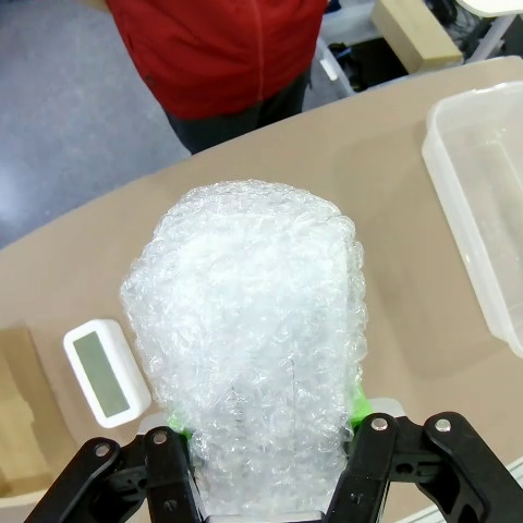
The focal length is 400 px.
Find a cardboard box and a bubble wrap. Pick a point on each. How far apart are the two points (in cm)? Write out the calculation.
Cardboard box: pixel (405, 22), depth: about 123.6 cm
Bubble wrap: pixel (243, 293), depth: about 9.7 cm
Gap across the image: about 108.6 cm
Depth gap = 123.6 - 9.7 = 113.9 cm
Straight-line distance = sqrt(gap across the image^2 + depth gap^2) = sqrt(108.6^2 + 113.9^2) = 157.4 cm
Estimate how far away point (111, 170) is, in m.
1.499
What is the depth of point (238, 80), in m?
0.589
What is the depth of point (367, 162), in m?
0.513
